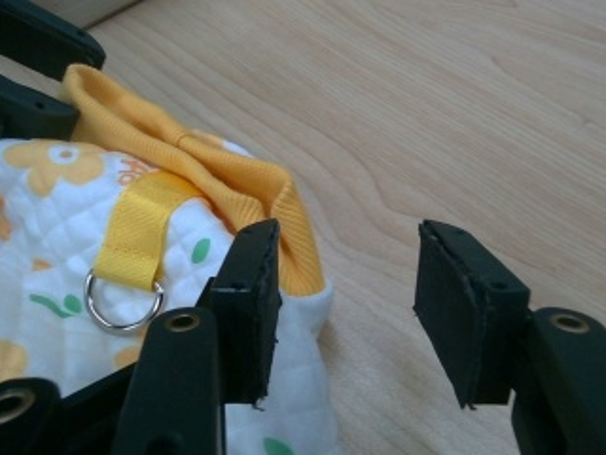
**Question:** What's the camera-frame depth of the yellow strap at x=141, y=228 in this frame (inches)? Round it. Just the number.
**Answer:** 5

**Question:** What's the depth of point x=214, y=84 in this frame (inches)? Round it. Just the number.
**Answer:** 9

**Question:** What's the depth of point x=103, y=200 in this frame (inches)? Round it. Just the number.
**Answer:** 5

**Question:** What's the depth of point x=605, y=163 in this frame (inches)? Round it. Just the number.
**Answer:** 7

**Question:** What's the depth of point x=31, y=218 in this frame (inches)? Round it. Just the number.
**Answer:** 5

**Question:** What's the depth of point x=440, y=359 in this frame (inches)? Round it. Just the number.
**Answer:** 3

